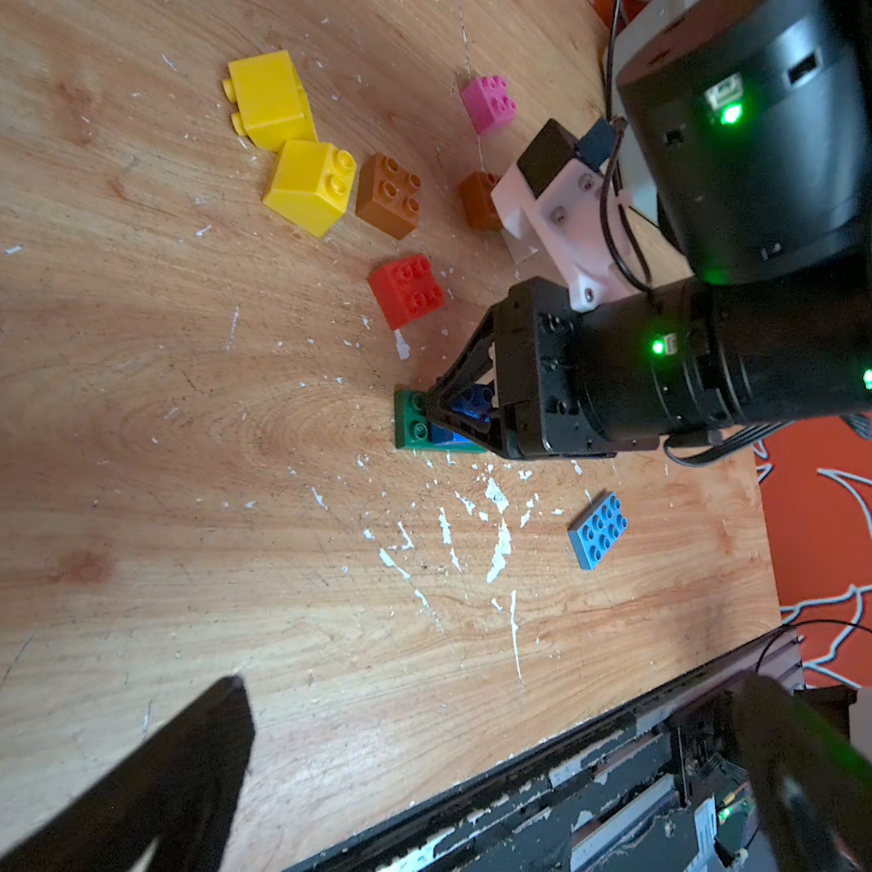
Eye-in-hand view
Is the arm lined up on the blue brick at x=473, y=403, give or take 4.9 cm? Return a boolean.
True
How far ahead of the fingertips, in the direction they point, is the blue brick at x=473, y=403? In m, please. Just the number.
0.170
